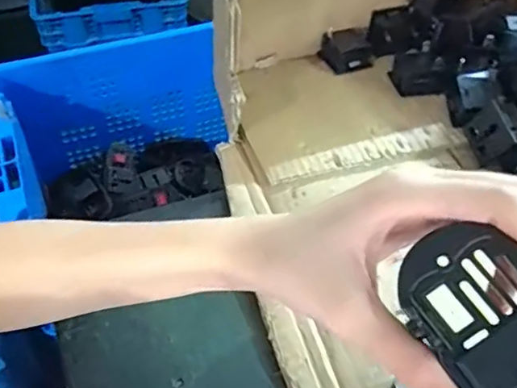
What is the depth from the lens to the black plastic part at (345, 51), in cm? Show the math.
Edge pixels: (317, 52), (373, 52)
Real span parallel to the image plane: about 5.5 cm
Span in pixels = 373 - 317 = 56 px
Focal length: about 570 px
Distance from the camera = focal length * real span / span in pixels = 570 * 5.5 / 56 = 56.0 cm
